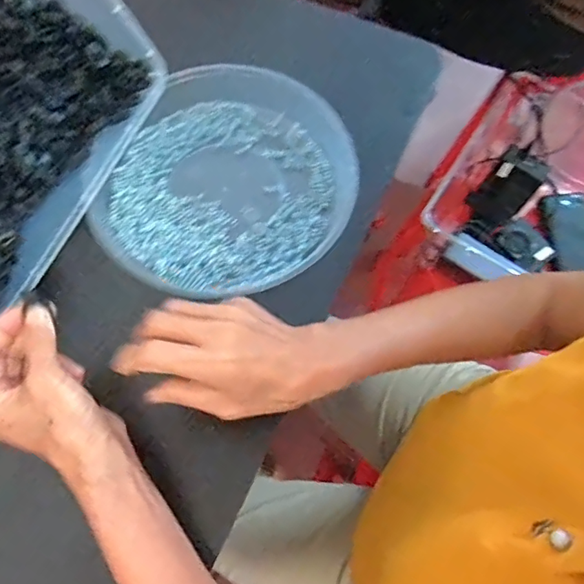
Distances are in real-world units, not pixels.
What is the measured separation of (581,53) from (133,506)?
1.018m

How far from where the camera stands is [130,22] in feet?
1.445

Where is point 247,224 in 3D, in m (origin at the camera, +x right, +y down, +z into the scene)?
(-0.041, -0.062, 0.470)

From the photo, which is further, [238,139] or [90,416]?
[238,139]

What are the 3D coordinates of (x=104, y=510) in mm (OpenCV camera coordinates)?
(-112, 130, 305)

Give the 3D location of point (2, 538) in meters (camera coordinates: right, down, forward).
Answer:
(-0.265, 0.225, 0.468)

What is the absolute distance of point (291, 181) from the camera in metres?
0.491

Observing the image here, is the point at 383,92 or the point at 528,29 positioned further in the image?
the point at 528,29

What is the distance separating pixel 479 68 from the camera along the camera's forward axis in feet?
3.393

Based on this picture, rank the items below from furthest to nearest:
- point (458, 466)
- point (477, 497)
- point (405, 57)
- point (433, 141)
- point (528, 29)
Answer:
point (433, 141)
point (528, 29)
point (405, 57)
point (458, 466)
point (477, 497)

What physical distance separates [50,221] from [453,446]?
36.6cm

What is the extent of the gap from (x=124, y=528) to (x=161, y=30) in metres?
0.602

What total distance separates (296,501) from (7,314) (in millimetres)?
385

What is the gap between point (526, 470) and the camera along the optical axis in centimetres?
27.5

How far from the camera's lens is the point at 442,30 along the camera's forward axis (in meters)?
1.002

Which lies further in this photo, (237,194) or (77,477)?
(237,194)

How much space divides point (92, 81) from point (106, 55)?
2.7 cm

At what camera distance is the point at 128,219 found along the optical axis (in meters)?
0.461

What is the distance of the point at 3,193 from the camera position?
0.428 meters

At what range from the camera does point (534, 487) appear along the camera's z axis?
0.866ft

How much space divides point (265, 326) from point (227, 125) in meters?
0.255

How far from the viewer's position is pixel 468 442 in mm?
346

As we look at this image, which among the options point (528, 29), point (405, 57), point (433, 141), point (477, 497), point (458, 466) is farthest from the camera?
point (433, 141)
